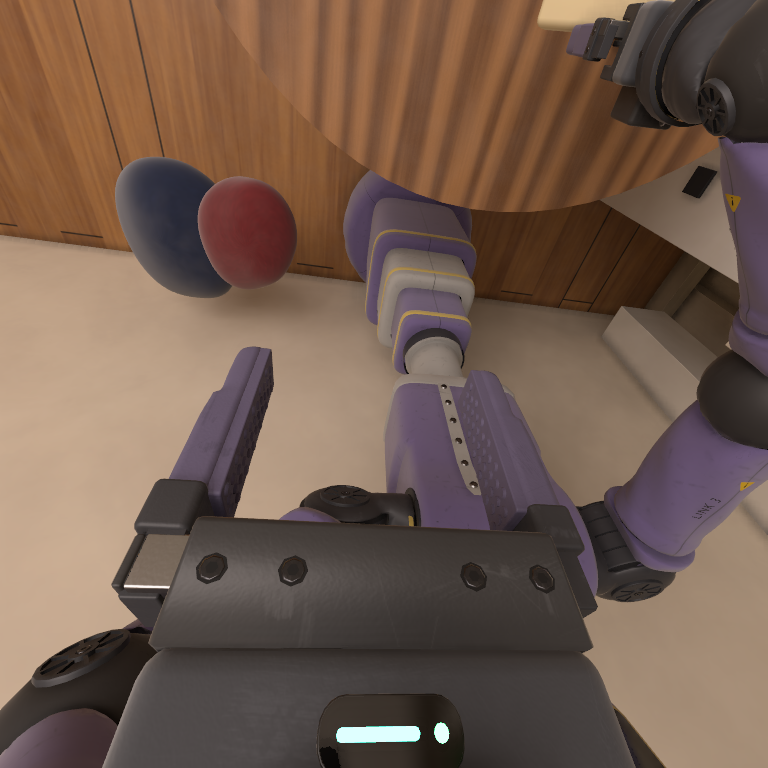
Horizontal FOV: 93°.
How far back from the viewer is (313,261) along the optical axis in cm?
140.3

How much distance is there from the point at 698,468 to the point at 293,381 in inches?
33.20

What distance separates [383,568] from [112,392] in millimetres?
1013

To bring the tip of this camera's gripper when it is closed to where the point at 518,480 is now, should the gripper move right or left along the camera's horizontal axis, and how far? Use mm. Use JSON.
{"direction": "right", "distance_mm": 40}

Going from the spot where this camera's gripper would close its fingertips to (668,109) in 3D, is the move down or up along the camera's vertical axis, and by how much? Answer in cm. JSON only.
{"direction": "up", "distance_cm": 16.6}

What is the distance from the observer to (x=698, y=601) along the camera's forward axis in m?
0.691

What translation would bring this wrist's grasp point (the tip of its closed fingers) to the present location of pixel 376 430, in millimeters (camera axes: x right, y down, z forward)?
(-14, 117, 757)

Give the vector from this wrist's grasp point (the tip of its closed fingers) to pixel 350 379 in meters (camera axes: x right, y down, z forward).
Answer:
(-0.090, -0.010, 0.883)

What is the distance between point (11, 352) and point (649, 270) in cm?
212.0

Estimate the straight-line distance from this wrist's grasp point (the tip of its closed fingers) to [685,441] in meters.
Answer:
0.330

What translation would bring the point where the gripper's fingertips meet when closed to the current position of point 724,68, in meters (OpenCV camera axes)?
(0.163, -0.144, 0.037)

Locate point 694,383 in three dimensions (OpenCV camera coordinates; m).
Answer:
(0.895, -0.001, 1.038)

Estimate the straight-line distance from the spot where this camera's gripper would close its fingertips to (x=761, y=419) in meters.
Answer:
0.301

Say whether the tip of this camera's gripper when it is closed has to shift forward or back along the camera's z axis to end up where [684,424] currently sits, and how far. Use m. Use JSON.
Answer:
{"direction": "forward", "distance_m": 0.192}

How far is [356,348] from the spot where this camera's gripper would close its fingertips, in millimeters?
1005

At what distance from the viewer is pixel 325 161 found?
1.180 m

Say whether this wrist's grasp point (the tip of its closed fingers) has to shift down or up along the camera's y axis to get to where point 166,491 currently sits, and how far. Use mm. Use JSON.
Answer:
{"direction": "down", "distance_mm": 25}

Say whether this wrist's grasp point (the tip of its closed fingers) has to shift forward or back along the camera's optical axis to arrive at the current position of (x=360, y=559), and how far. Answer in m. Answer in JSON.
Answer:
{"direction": "back", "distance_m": 0.067}

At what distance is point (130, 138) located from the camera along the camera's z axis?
1.125 metres

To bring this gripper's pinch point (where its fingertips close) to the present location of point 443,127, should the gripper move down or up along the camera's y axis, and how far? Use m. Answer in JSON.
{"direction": "up", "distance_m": 0.355}
